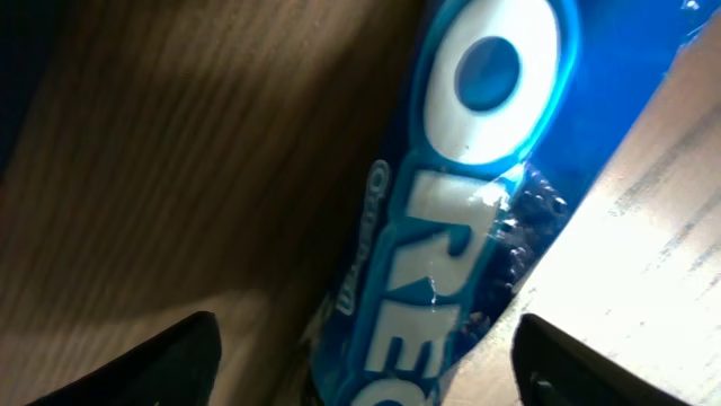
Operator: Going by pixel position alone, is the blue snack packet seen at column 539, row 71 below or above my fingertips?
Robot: above
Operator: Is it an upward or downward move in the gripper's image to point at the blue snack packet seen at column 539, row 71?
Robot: up
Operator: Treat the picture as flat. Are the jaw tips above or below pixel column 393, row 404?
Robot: above
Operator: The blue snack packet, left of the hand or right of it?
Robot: right
